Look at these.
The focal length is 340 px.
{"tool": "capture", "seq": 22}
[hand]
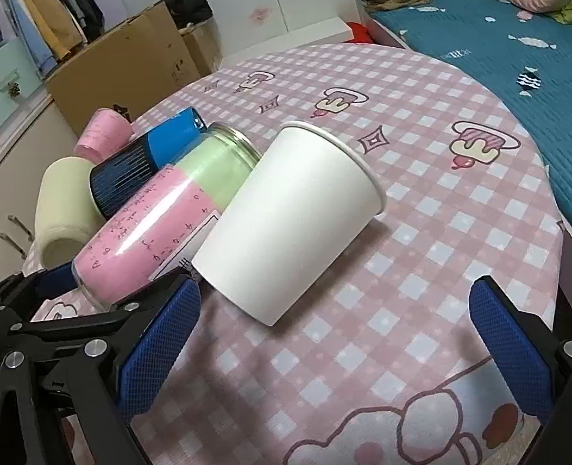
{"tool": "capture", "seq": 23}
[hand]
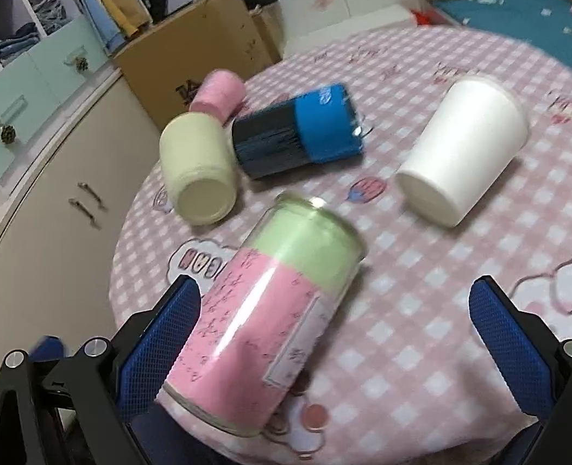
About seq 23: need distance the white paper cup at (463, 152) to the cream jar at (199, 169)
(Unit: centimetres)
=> 20.8cm
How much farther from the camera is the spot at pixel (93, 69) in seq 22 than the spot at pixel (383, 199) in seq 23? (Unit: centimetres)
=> 61.1cm
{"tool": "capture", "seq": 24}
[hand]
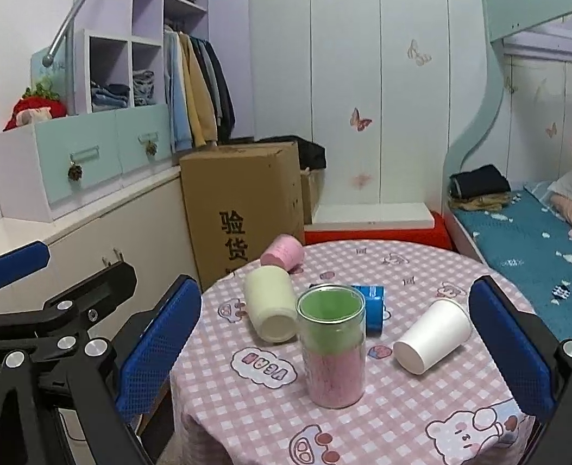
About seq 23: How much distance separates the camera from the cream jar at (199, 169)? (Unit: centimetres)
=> 27.9cm
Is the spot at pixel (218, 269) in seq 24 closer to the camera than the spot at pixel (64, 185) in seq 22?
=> no
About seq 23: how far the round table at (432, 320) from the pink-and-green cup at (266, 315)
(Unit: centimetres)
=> 9.6cm
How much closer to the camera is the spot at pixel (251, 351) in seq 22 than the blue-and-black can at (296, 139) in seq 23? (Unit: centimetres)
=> 9.3cm
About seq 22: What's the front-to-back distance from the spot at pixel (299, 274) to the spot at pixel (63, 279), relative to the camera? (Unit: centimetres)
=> 2.8cm
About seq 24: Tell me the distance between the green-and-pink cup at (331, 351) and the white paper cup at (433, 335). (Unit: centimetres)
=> 13.8cm
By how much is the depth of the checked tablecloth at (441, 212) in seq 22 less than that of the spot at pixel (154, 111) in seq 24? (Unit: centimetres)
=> 111.0cm
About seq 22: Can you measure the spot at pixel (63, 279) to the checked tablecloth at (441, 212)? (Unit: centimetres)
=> 24.5cm
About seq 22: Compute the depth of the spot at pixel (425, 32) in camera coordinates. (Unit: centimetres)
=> 92.5cm
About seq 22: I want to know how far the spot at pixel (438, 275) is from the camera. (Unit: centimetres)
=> 16.1cm
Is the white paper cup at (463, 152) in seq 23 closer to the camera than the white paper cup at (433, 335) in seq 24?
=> yes
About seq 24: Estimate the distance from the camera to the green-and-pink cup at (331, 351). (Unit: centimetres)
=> 31.3cm
